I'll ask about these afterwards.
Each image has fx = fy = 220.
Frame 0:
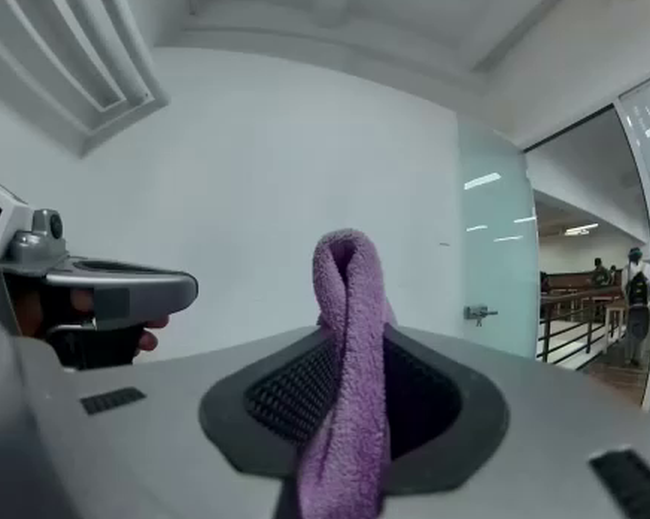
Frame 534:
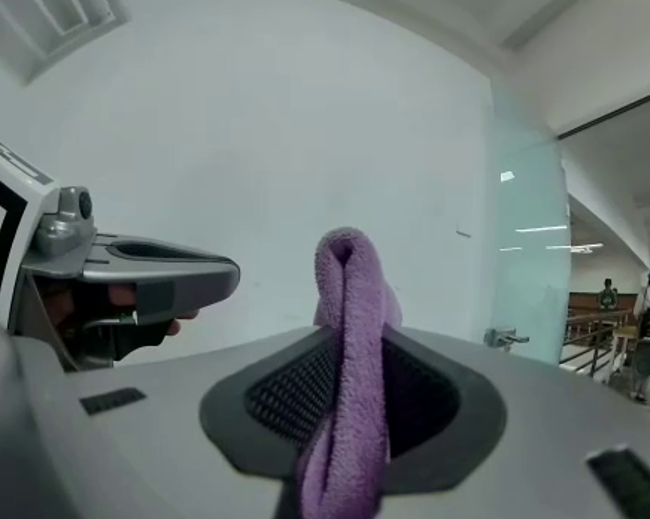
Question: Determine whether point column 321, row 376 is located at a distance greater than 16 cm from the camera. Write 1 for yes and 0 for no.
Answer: 0

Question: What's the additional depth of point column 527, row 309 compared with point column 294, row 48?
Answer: 23.4 cm

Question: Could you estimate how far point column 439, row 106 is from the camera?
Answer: 81.8 cm

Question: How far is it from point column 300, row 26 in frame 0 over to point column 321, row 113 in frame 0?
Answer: 95.1 cm

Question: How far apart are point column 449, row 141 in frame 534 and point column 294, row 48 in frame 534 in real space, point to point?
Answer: 80.7 cm

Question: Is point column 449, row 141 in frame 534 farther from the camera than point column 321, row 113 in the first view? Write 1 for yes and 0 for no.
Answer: 0

